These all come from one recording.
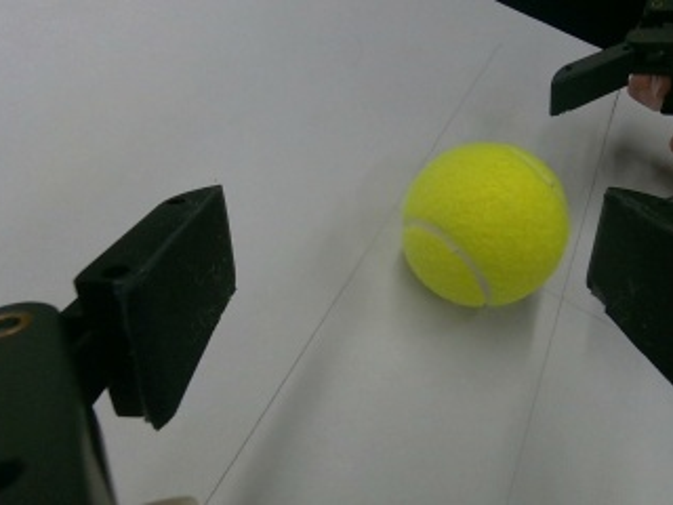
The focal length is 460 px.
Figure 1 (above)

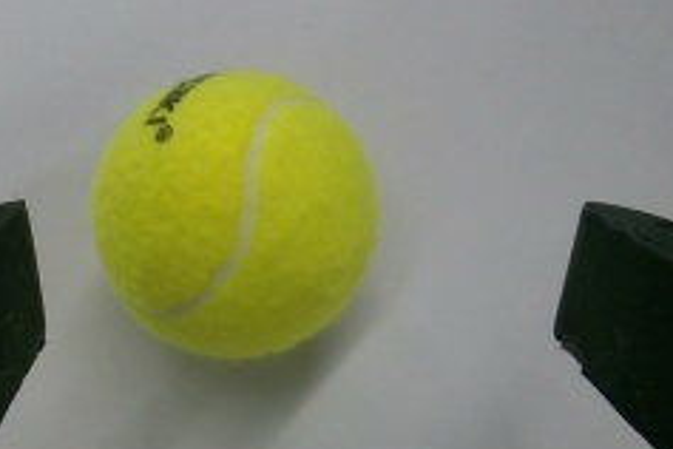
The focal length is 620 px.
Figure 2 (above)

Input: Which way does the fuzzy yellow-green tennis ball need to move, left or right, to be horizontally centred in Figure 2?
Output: right
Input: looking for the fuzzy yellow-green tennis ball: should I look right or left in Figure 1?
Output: right
